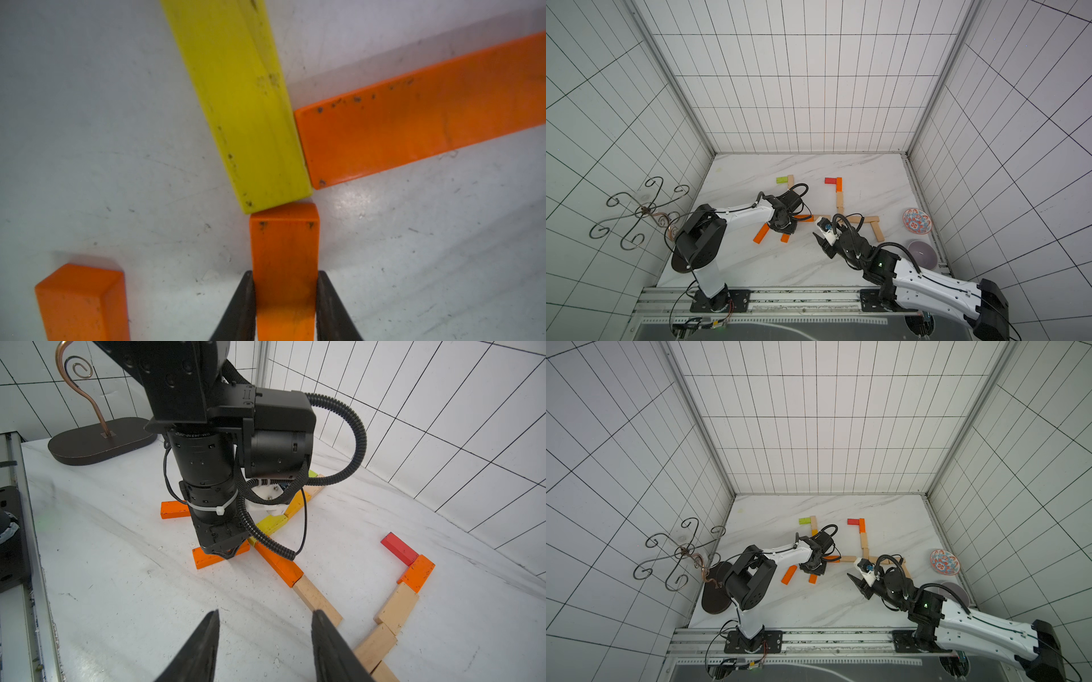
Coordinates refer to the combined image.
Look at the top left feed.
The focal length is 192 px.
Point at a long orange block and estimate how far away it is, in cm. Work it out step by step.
Location: (414, 118)
Endpoints: (417, 69), (442, 152)
Span in pixels = √((442 - 417)² + (152 - 69)²) = 87 px
Real span ≈ 2.9 cm
Distance from the camera = focal length · real span / span in pixels = 192 · 2.9 / 87 = 6.4 cm
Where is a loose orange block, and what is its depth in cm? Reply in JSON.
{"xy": [82, 304], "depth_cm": 8.8}
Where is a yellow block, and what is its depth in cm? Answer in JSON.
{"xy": [245, 112], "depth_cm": 6.2}
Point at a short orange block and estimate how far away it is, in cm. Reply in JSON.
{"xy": [285, 250], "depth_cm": 7.9}
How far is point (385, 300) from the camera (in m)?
0.11
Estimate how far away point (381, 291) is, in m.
0.11
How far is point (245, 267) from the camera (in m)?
0.10
